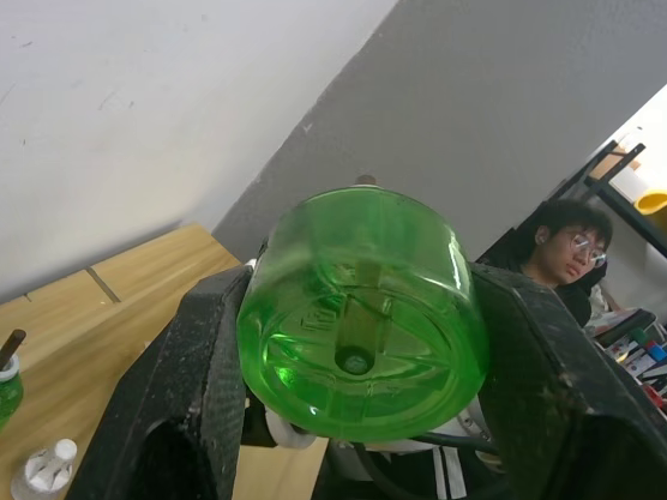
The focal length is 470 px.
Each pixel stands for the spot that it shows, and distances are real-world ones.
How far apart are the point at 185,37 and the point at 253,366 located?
0.911ft

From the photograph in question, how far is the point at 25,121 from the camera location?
0.795 ft

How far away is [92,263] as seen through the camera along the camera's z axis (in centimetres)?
45.9

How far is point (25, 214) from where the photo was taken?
0.310m

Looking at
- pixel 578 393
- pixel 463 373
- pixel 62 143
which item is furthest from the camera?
pixel 62 143

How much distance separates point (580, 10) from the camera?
0.582m

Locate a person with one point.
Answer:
[564,257]

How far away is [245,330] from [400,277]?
2.9cm

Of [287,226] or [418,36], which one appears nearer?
[287,226]

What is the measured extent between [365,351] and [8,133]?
0.249m

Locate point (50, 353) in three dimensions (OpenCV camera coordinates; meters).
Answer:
(-0.208, 0.076, 0.337)

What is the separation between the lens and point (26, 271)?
0.365 m

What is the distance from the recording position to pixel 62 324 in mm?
363

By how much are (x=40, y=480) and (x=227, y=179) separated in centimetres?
44.6

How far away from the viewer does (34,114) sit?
24.3cm

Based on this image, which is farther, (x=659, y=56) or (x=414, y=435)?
(x=659, y=56)

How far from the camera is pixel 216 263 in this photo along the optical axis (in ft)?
1.920

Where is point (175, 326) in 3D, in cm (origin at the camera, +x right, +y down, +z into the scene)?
(-2.5, 1.2, 7.3)
